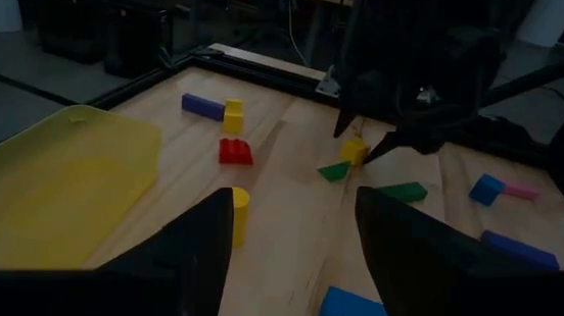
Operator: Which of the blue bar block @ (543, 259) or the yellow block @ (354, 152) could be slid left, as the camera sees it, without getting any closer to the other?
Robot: the yellow block
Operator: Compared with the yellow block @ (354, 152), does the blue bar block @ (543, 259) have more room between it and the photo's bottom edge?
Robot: no
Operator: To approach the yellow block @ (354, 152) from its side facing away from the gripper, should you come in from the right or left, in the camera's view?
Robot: right
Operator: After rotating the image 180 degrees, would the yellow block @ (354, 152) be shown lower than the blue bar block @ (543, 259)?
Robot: yes
